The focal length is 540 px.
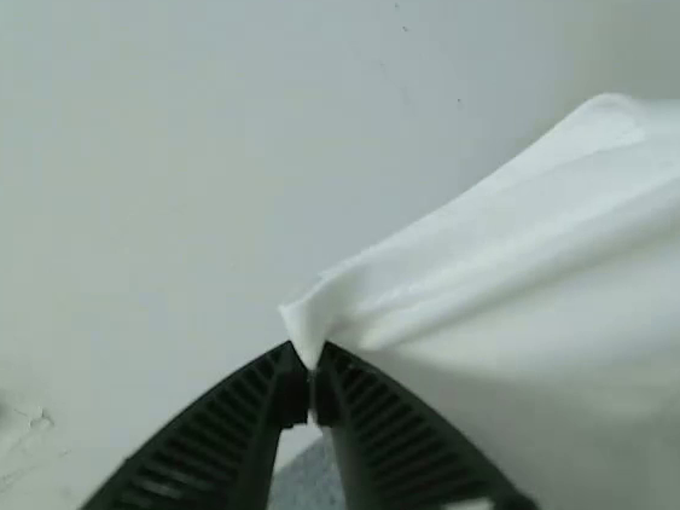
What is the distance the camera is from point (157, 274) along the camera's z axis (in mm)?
371

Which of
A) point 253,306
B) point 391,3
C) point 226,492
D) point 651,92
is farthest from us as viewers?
point 253,306

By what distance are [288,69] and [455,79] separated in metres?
0.10

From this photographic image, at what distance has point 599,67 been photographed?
330mm

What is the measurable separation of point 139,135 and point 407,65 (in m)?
0.16

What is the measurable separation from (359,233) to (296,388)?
0.26 metres

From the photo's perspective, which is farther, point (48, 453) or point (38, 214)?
point (48, 453)

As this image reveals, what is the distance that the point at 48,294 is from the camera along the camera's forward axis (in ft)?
1.21

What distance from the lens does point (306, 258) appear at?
0.38 meters

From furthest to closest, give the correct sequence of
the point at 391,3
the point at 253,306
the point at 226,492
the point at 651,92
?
the point at 253,306, the point at 651,92, the point at 391,3, the point at 226,492

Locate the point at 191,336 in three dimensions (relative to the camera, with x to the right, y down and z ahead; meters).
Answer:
(-0.109, 0.060, 0.400)

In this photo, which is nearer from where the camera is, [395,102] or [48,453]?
[395,102]

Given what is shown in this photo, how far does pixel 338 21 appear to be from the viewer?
1.003ft

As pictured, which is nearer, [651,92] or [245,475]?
[245,475]

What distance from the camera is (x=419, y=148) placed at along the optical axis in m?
0.35

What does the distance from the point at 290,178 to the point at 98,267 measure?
142mm

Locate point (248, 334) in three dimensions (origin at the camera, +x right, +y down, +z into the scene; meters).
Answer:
(-0.069, 0.059, 0.408)

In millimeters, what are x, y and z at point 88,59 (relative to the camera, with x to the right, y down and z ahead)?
(-138, -107, 301)

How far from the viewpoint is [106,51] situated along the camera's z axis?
30.0 cm

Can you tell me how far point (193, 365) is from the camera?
0.41m

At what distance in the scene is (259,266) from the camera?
382mm

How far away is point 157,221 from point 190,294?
5.9 centimetres

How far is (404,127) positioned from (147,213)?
0.17m
